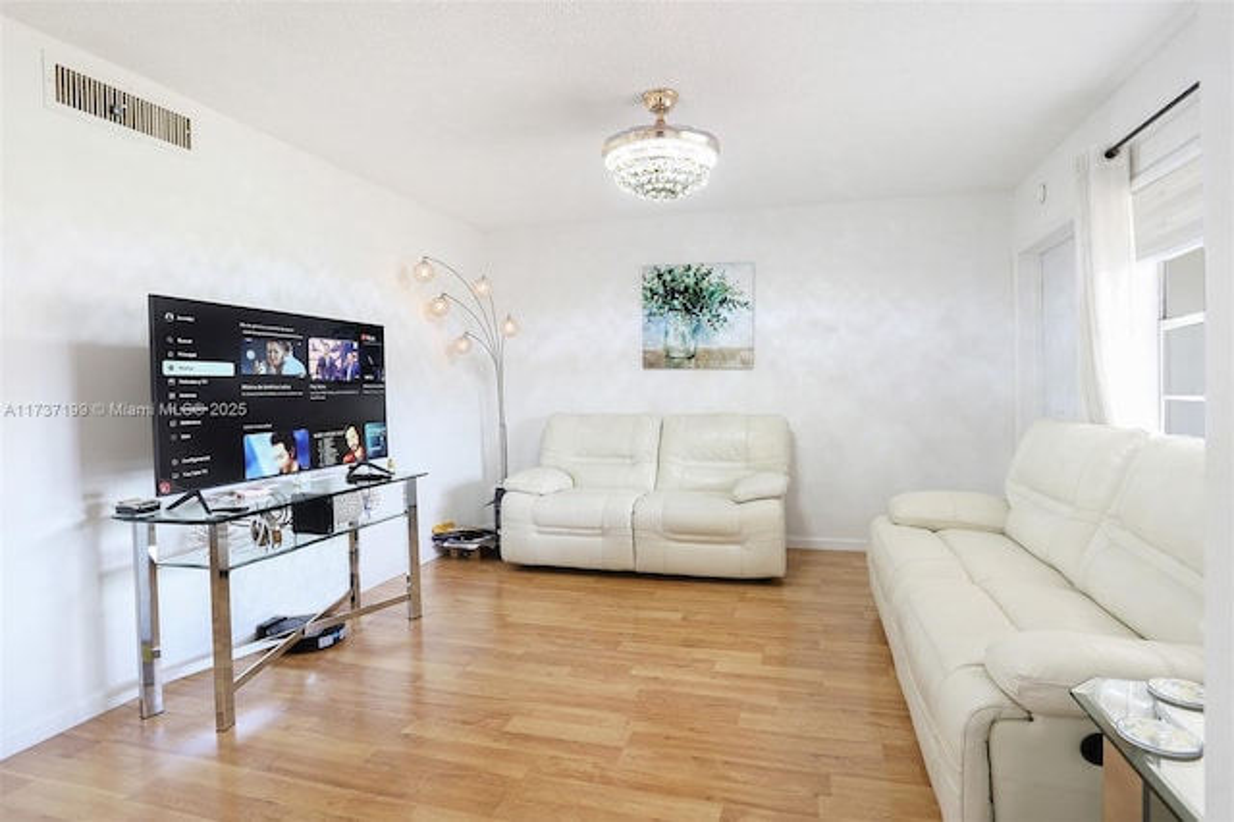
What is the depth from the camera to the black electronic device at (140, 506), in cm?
239.8
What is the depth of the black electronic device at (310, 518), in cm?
280.5
